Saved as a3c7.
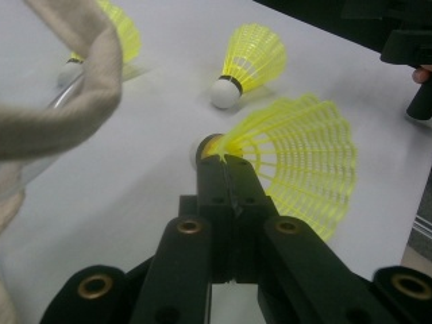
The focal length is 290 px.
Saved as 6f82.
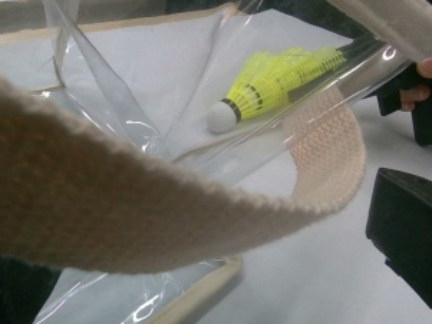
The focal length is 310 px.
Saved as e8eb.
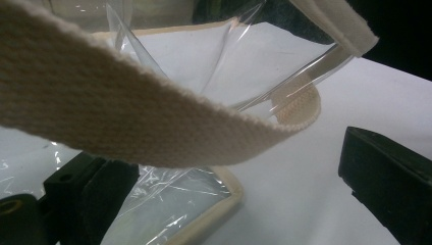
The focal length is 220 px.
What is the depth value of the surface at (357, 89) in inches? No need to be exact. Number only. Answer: 15
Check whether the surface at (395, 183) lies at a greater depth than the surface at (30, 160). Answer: No
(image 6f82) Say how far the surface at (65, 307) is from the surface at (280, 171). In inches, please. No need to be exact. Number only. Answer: 7
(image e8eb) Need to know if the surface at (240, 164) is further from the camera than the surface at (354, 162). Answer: Yes
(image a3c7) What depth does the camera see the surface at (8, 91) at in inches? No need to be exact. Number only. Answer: 9
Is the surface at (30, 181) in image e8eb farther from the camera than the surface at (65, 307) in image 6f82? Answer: Yes
